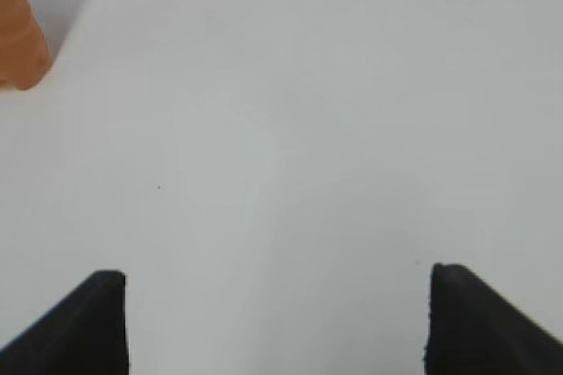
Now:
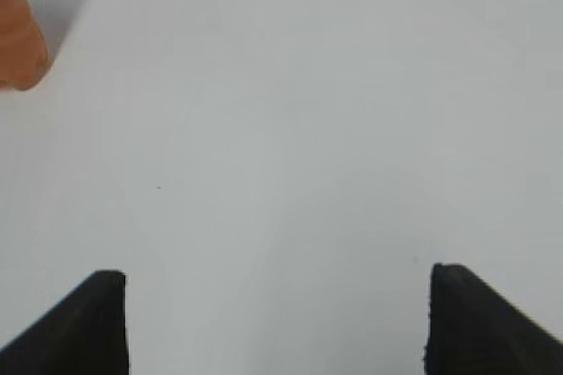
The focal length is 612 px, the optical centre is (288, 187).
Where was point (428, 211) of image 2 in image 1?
[428, 212]
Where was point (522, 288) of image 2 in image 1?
[521, 288]
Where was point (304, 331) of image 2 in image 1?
[304, 331]
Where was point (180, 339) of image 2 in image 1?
[180, 338]
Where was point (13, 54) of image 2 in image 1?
[14, 54]
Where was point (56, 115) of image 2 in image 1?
[57, 115]
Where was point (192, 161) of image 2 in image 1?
[192, 161]
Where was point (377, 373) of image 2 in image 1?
[376, 373]
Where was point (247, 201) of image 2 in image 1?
[247, 202]
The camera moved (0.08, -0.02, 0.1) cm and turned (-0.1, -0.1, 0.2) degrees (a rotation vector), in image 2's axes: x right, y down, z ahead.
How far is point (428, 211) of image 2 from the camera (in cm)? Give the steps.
In image 1: (428, 212)
Lens distortion: small
Corrected for the turn = (428, 212) rotated by (0.1, 0.1, -0.2) degrees = (429, 210)
Shift in x = 429 - 428 = 1 px, too small to triangulate
Depth by eye ≈ 41.5 cm
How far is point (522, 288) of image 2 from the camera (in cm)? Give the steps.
In image 1: (521, 288)
Lens distortion: small
Corrected for the turn = (521, 288) rotated by (0.1, 0.1, -0.2) degrees = (523, 286)
Shift in y = 286 - 288 = -2 px, too small to triangulate
Depth by eye ≈ 38.6 cm
